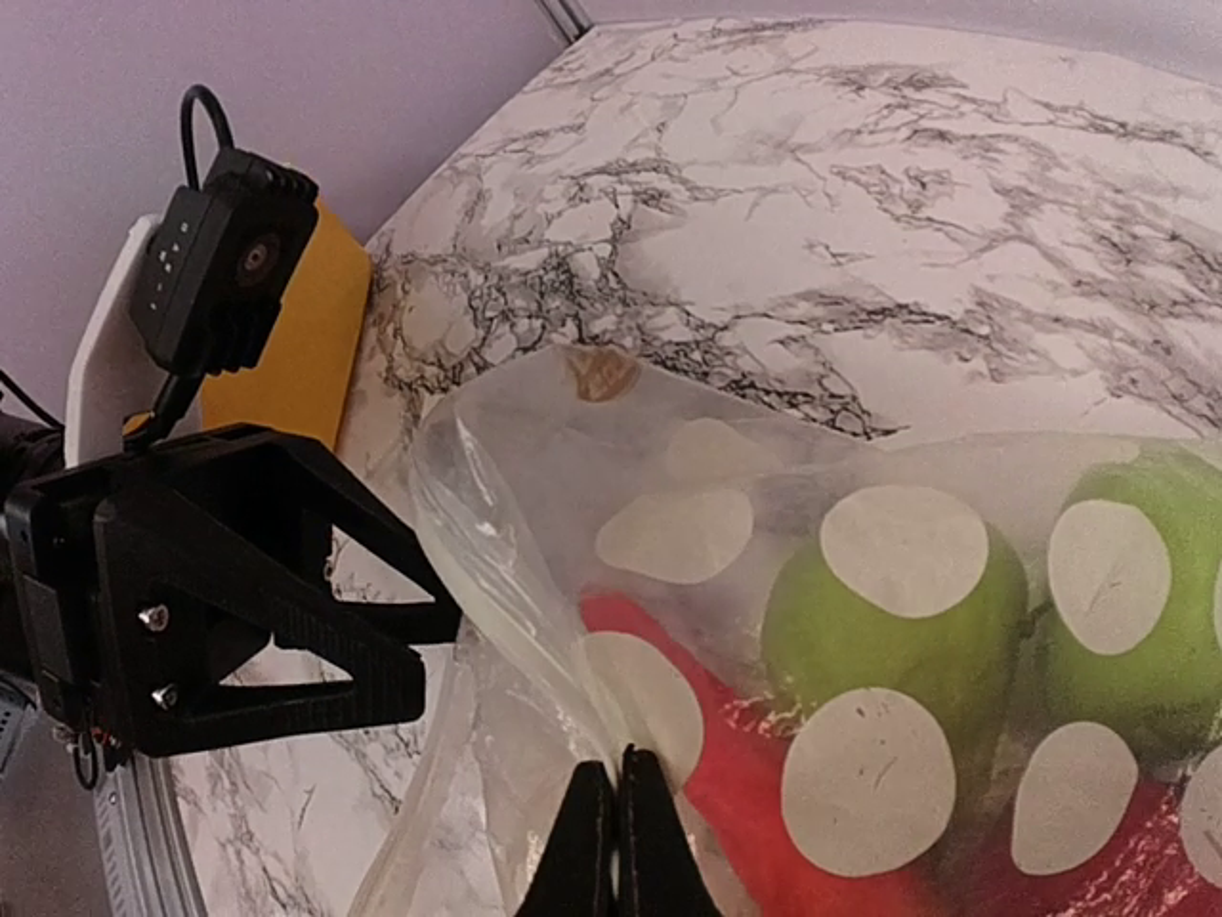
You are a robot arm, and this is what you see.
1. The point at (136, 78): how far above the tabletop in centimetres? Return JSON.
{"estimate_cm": 27.2}
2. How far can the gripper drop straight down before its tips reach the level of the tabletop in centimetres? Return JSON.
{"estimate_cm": 11.7}
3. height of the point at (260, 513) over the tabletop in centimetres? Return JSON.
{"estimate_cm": 12.4}
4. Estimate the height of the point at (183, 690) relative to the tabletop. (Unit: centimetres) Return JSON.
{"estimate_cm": 13.8}
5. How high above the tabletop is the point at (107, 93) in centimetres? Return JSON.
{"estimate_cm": 28.5}
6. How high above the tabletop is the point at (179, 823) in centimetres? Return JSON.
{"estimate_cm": 0.0}
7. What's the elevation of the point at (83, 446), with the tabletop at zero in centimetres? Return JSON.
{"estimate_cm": 17.9}
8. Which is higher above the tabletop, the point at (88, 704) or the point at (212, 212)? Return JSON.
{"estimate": "point at (212, 212)"}
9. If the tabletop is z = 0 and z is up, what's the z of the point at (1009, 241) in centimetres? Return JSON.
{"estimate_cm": 0.0}
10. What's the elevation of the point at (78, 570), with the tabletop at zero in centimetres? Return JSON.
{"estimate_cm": 17.1}
